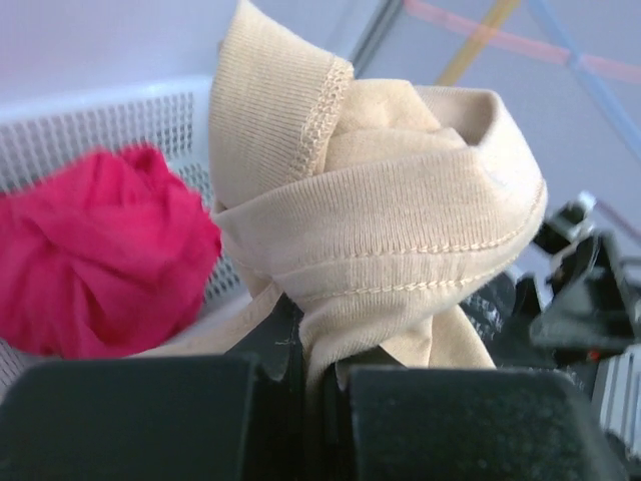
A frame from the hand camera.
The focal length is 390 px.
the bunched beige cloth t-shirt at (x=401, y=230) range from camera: 8 cm
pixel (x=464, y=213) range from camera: 9 cm
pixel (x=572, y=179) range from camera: 66 cm
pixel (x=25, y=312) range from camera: 30 cm
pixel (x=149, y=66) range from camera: 42 cm
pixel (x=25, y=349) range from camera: 29 cm
